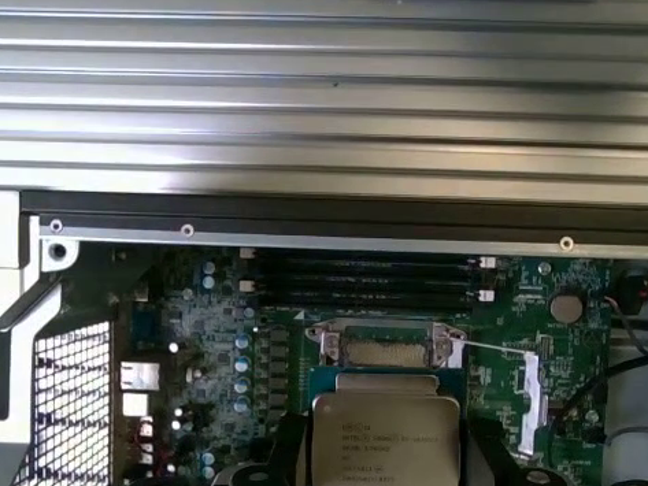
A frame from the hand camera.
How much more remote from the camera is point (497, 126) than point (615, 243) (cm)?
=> 17.5cm
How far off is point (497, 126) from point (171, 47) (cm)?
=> 22.9cm
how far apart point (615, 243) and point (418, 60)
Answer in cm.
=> 22.3cm
